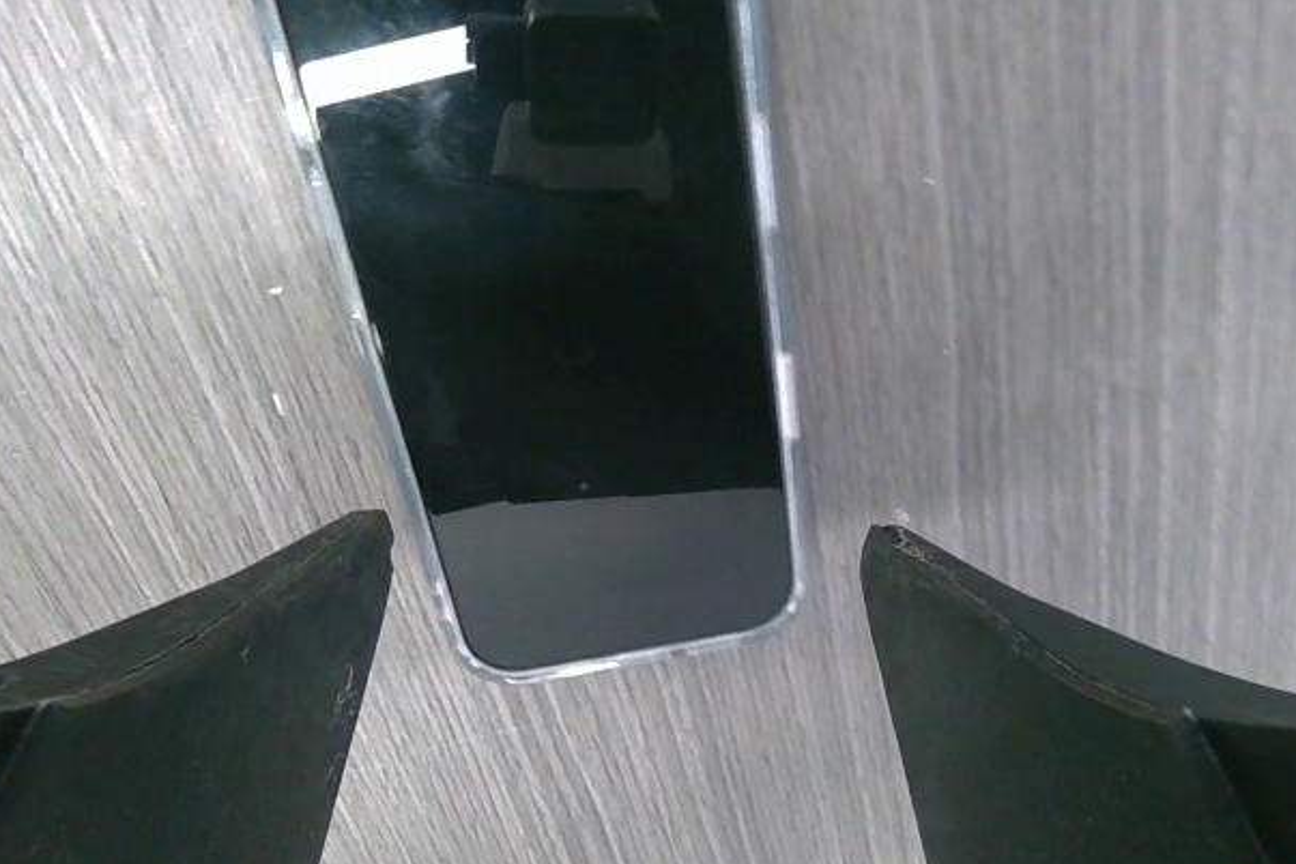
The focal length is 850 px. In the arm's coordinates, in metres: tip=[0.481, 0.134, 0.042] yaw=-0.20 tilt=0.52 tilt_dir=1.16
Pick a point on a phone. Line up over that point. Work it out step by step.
Phone: at (527, 108)
Where the gripper would land: (613, 506)
Gap right in the picture ≈ -0.014 m
Gap up in the picture ≈ 0.072 m
Picture right, in the arm's axes = (cos(yaw), sin(yaw)) = (cos(-0.20), sin(-0.20)) = (0.980, -0.199)
Picture up, in the arm's axes = (-sin(yaw), cos(yaw)) = (0.199, 0.980)
Move = gap right × picture right + gap up × picture up = -0.014 × (0.980, -0.199) + 0.072 × (0.199, 0.980) = (0.001, 0.073) m
Target = tip + move = (0.481, 0.134) + (0.001, 0.073) = (0.482, 0.207) m
Distance to move = √(0.001² + 0.073²) = 0.073 m
Lined up before moving (within 0.02 m)? 0.073 ≥ 0.02, so no
